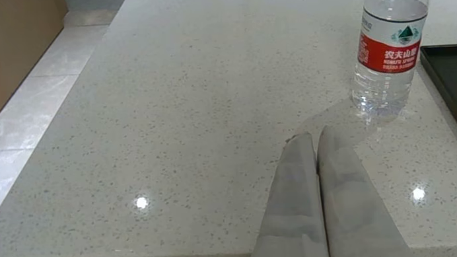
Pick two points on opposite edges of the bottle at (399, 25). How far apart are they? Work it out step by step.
Real size ≈ 6.1 cm
Opposite edges: (361, 21), (423, 29)
Size in the image = sqrt((423 - 361)^2 + (29 - 21)^2) = 63 px
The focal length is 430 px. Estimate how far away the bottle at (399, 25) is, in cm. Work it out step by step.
Depth = focal length * real size / size in the image = 430 * 6.1 / 63 = 41.6 cm
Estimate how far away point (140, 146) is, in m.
0.462
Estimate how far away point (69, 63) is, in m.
2.629
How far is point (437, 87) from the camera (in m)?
0.521
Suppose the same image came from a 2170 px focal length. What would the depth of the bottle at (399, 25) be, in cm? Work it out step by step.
Depth = focal length * real size / size in the image = 2170 * 6.1 / 63 = 210.1 cm
